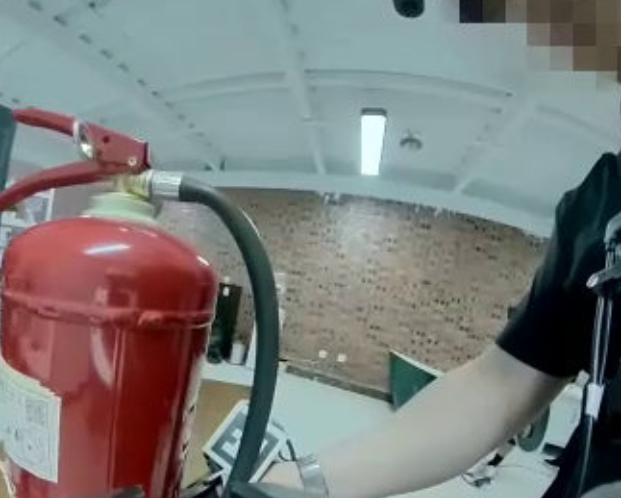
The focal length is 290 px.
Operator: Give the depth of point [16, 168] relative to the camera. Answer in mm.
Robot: Somewhere near 2610 mm.
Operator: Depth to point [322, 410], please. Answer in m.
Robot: Roughly 2.703 m.
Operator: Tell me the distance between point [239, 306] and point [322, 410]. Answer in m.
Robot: About 1.841 m apart.
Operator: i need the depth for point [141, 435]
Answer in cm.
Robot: I'd say 10.0 cm.
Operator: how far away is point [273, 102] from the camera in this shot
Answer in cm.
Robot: Roughly 302.1 cm from the viewpoint.
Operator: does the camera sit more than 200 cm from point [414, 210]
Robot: yes
